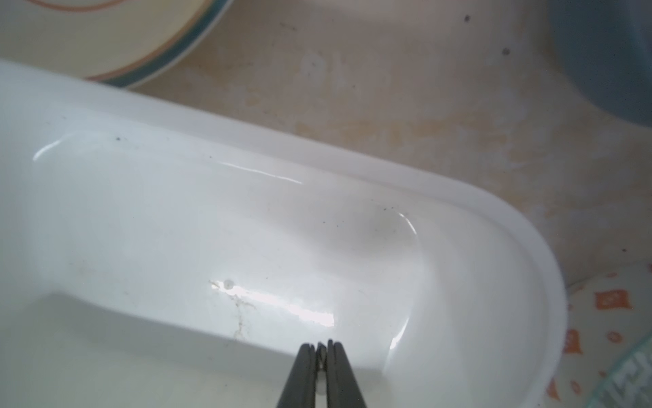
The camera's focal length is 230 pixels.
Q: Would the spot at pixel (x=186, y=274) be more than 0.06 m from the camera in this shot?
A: yep
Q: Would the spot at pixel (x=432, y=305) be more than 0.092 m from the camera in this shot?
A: yep
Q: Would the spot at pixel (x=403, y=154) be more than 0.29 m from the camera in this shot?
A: nope
